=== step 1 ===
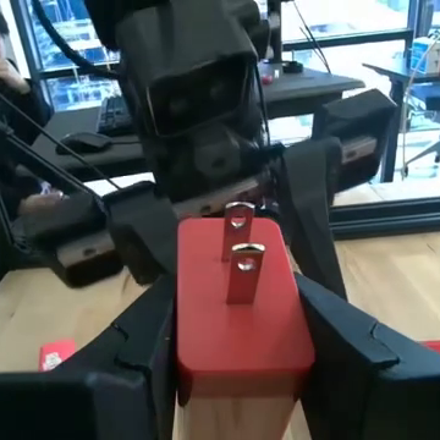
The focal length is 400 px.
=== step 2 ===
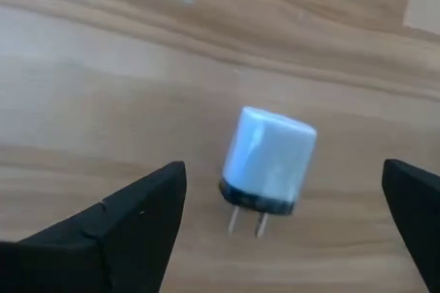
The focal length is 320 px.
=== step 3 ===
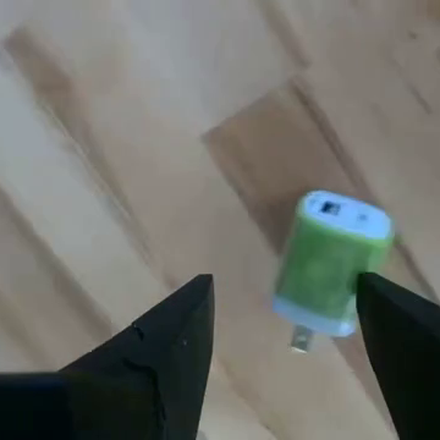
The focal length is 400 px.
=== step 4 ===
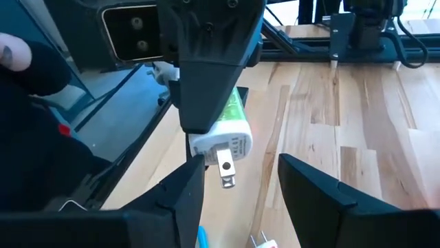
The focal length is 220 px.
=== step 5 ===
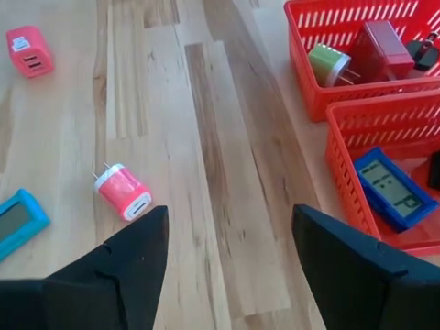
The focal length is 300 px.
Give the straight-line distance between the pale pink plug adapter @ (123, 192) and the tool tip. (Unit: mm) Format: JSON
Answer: {"estimate_mm": 137}
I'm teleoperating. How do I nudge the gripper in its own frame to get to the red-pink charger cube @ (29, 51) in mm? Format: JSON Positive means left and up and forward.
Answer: {"left_mm": 194, "up_mm": 58, "forward_mm": 226}
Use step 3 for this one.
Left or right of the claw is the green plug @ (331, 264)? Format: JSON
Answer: {"estimate": "right"}
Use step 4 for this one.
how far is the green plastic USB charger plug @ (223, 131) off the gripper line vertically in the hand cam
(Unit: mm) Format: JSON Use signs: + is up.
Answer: {"up_mm": 17}
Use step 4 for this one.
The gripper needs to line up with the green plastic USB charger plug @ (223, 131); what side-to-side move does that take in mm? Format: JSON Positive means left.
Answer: {"left_mm": 11}
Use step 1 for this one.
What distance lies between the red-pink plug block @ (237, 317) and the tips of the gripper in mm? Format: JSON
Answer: {"estimate_mm": 27}
